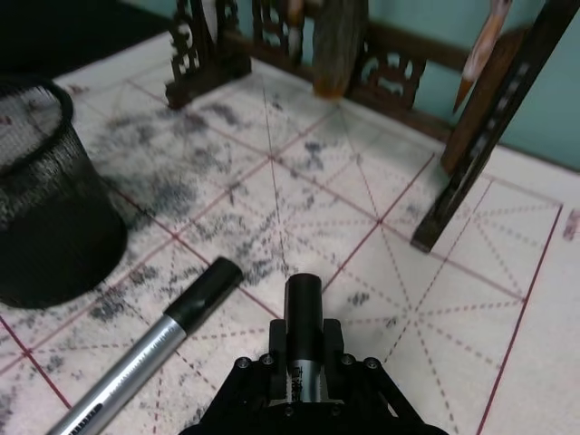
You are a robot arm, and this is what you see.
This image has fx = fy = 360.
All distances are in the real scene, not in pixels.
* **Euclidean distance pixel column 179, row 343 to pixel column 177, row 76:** 9 inches
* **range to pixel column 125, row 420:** 7 inches
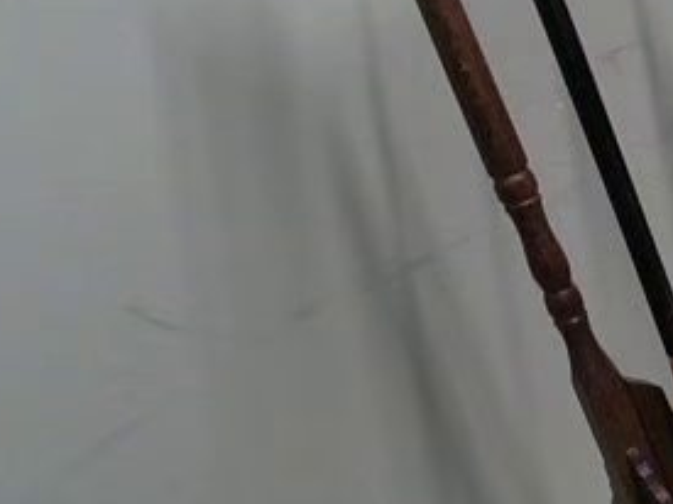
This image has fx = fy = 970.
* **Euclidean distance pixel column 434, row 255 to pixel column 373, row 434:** 3 inches
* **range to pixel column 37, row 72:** 14 inches
